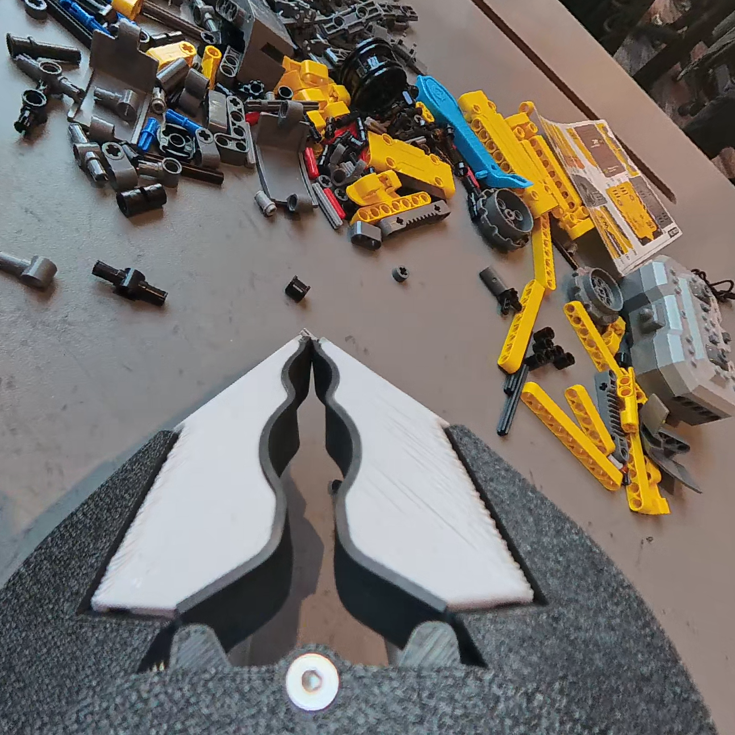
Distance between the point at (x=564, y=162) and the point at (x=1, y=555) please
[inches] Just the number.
14.5
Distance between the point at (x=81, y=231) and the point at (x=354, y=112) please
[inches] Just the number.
6.2
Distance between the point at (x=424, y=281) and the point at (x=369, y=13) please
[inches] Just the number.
6.8
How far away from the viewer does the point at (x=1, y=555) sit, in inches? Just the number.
4.1
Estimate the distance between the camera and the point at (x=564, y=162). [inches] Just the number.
13.1
